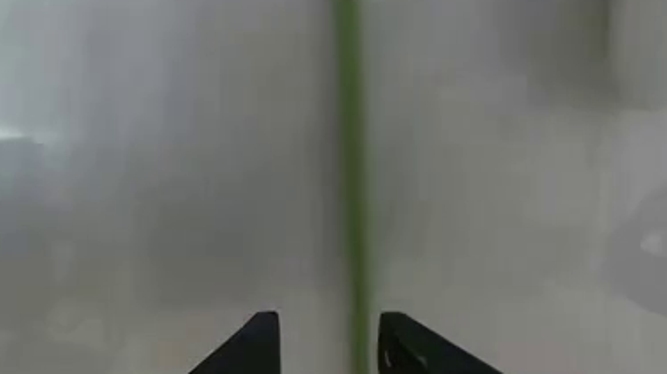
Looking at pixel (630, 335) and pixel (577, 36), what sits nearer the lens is pixel (577, 36).
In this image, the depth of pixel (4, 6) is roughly 10.5 centimeters.
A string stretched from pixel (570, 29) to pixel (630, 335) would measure 9.0 centimeters.
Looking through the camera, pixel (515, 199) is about 14.9 centimeters away.
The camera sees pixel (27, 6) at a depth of 10.6 centimeters.
